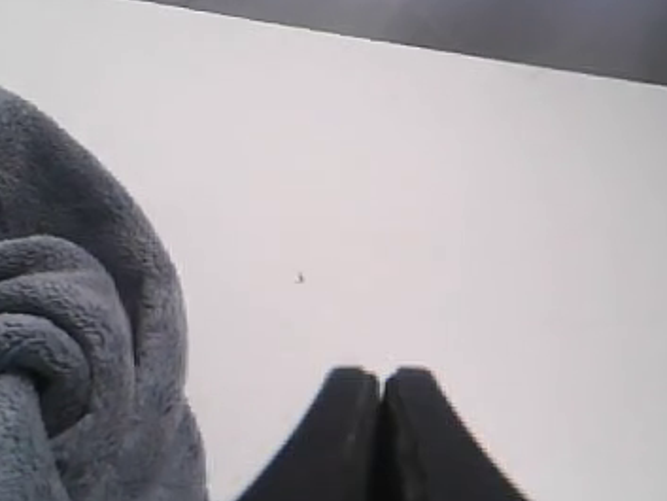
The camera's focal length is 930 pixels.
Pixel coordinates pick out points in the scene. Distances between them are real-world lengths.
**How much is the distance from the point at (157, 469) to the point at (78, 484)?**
Somewhere around 2.8 cm.

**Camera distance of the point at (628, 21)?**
The depth is 114.0 cm.

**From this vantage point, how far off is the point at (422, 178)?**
Its depth is about 53.2 cm.

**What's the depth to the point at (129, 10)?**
Around 65.1 cm.

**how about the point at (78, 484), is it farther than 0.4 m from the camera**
No

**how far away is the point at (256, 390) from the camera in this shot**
Close to 37.5 cm.

